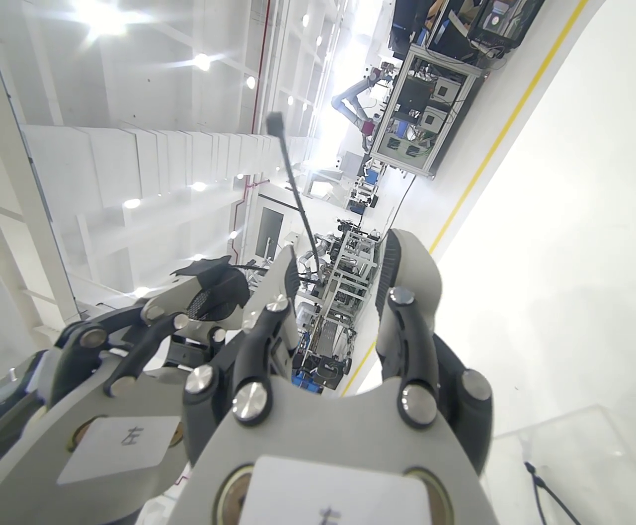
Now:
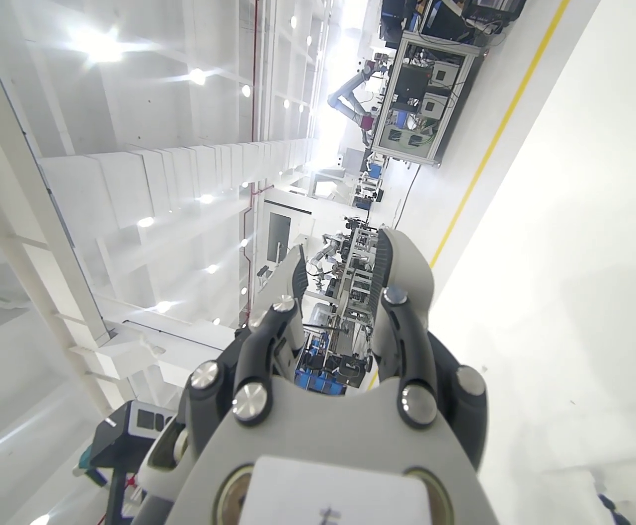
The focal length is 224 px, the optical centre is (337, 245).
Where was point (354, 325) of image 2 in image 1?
[336, 327]
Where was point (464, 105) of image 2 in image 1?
[462, 122]
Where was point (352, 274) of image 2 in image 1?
[339, 276]
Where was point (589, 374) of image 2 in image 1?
[532, 363]
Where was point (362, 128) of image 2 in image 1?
[363, 133]
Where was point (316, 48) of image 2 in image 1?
[325, 49]
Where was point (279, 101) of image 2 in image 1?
[283, 96]
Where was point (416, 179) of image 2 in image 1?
[410, 189]
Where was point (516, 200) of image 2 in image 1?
[491, 209]
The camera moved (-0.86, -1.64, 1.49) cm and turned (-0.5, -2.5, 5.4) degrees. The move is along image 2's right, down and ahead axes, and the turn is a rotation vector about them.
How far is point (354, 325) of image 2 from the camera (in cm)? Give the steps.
In image 1: (336, 327)
Lens distortion: small
Without the rotation = (336, 327) rotated by (0.5, 2.5, -5.4) degrees = (353, 324)
Parallax in x = 353 − 354 = -1 px, too small to triangulate
Depth ≈ 479.5 cm
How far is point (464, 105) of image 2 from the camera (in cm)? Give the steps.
In image 1: (462, 122)
Lens distortion: small
Without the rotation = (462, 122) rotated by (0.5, 2.5, -5.4) degrees = (463, 104)
Parallax in x = 463 − 464 = -1 px, too small to triangulate
Depth ≈ 261.5 cm
